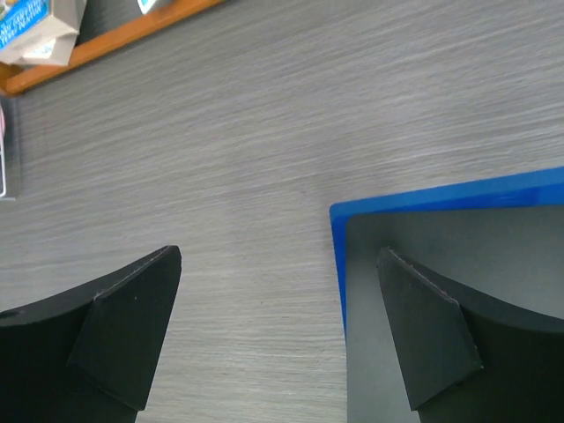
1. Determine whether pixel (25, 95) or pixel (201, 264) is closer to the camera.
pixel (201, 264)
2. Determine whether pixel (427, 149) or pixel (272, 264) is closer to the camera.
pixel (427, 149)
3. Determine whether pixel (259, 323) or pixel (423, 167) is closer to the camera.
pixel (423, 167)
